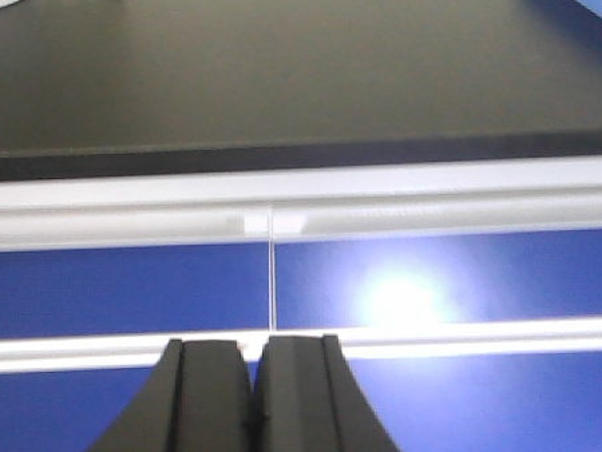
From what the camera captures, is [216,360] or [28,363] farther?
[28,363]

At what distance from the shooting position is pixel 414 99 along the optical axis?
1.647 ft

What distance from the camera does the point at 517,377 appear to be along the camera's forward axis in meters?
0.655

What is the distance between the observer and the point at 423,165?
47.2cm

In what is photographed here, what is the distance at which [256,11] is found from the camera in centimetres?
67.1

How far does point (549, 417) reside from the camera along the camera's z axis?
0.694 meters

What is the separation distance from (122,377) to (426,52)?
1.330 ft

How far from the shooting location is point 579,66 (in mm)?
548

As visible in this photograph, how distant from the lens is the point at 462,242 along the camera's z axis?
0.551 m

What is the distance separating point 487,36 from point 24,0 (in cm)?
48.3

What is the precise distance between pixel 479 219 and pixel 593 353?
206 millimetres

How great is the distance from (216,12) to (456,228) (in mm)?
332

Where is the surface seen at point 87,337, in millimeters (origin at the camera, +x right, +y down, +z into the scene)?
(-193, 102, 587)

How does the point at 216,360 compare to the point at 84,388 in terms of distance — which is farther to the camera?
the point at 84,388

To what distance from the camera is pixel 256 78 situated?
1.761 feet

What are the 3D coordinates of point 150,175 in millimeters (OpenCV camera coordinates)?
(-107, -36, 463)

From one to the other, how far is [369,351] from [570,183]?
227 millimetres

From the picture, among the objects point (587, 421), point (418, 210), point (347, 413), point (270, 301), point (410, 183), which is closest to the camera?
point (347, 413)

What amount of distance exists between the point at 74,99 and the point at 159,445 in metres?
0.467

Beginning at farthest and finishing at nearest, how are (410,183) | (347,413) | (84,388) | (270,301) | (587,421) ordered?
(587,421) > (84,388) > (270,301) > (410,183) > (347,413)

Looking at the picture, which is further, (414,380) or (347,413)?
(414,380)

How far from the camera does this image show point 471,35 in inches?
23.90

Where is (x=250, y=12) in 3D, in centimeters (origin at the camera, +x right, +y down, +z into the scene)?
(-5.1, -21.8, 66.8)
